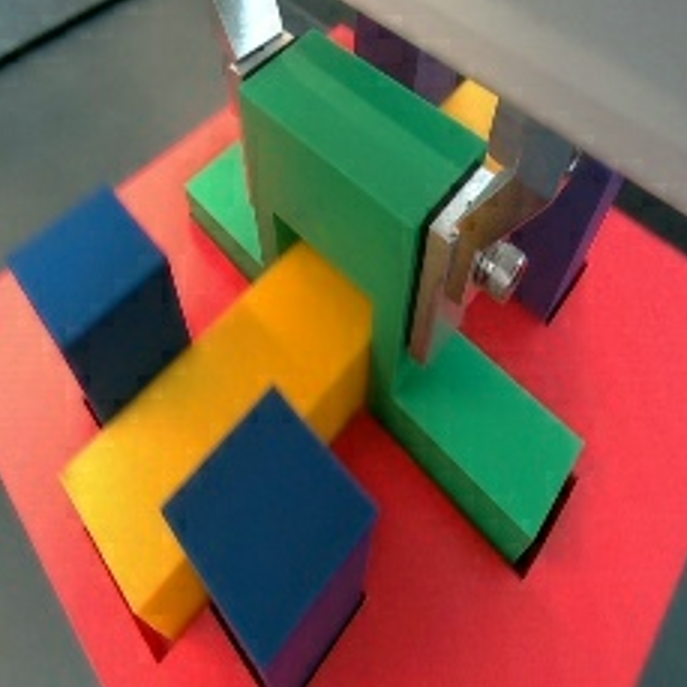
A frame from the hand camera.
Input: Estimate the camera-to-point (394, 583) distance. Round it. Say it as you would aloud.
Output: fourteen centimetres
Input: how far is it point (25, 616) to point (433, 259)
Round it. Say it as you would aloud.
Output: nineteen centimetres
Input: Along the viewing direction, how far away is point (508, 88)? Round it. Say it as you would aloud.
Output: eight centimetres
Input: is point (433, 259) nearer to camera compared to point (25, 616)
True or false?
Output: true
